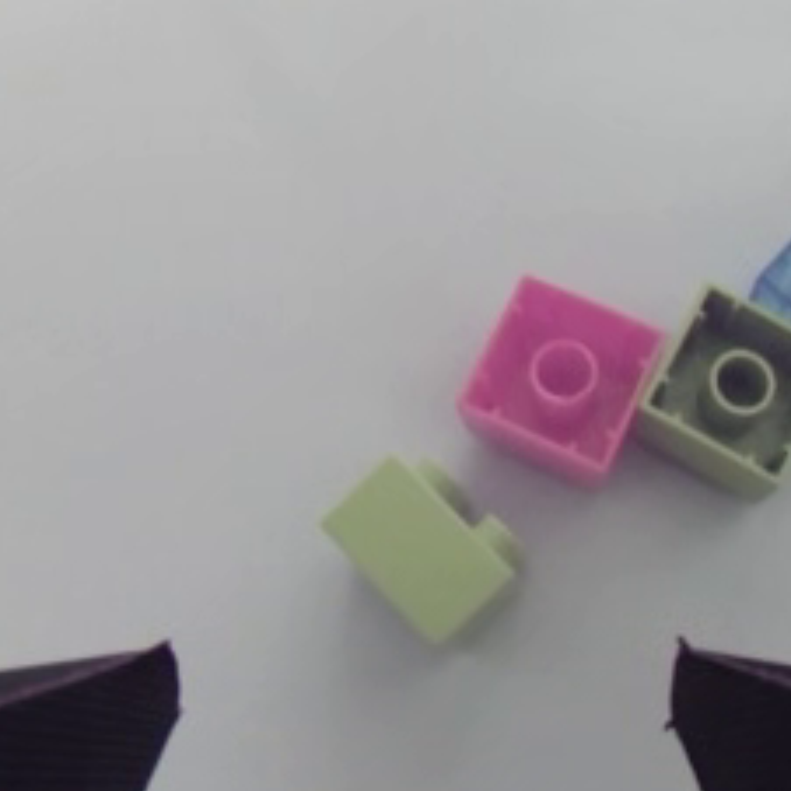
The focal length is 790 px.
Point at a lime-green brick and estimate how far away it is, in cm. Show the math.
Location: (435, 554)
Endpoints: (364, 483), (488, 607)
Span in the image = √((488 - 364)² + (607 - 483)²) = 175 px
Physical span ≈ 3.1 cm
Depth = focal length · physical span / span in the image = 790 · 3.1 / 175 = 14.0 cm
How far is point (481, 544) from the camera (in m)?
0.137
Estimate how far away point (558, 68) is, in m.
0.194
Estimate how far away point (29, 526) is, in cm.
18.7
